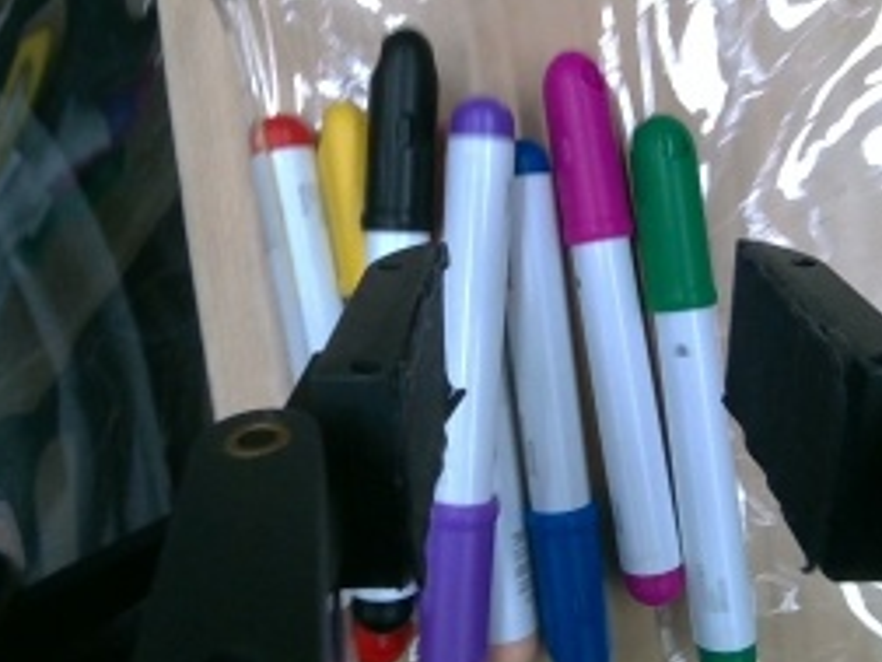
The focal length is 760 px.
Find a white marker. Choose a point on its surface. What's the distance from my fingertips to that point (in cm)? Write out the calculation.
Where the fingertips would meet: at (584, 293), depth ≈ 11.2 cm
White marker: at (582, 141), depth ≈ 17.9 cm
Forward = object depth - fingertip depth = 17.9 - 11.2 = 6.7 cm
Right of the fingertips ≈ 0.5 cm
Down from the fingertips ≈ -3.2 cm
Total distance = √(forward² + right² + down²) = √(6.7² + 0.5² + (-3.2)²) = 7.4 cm
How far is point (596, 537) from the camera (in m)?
0.181
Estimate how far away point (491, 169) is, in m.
0.177
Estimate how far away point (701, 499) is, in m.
0.177
